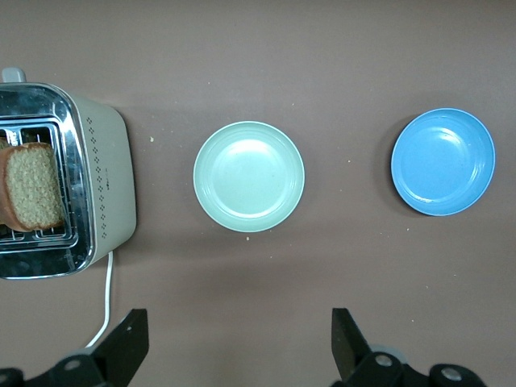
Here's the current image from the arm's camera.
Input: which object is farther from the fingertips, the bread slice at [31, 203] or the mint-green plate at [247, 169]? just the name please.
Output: mint-green plate
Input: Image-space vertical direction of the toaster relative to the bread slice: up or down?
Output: up
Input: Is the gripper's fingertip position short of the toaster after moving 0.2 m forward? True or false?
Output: true
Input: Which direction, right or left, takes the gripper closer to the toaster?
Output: left
